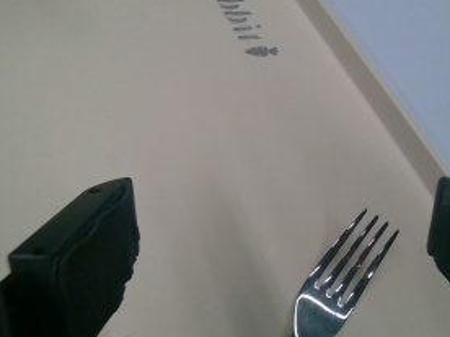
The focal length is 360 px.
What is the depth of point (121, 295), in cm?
8.3
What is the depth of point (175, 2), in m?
0.237
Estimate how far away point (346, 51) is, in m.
0.215
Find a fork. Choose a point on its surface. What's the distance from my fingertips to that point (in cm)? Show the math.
Where the fingertips would meet: pixel (278, 193), depth ≈ 11.2 cm
Fork: pixel (323, 305), depth ≈ 16.4 cm
Forward = object depth - fingertip depth = 16.4 - 11.2 = 5.2 cm
Right of the fingertips ≈ 2.5 cm
Down from the fingertips ≈ 5.5 cm
Straight-line distance = sqrt(forward^2 + right^2 + down^2) = sqrt(5.2^2 + 2.5^2 + 5.5^2) = 8.0 cm
